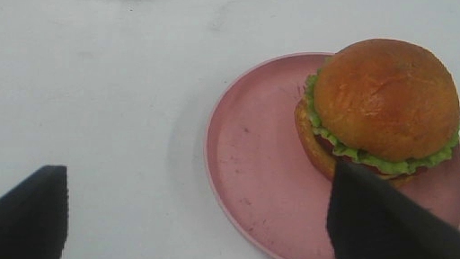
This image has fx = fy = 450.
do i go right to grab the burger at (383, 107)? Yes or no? Yes.
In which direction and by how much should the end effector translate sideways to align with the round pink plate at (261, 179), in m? Right by 0.058m.
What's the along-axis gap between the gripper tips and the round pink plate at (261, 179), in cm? 22.1cm.
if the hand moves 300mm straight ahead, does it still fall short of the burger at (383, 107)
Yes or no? No.
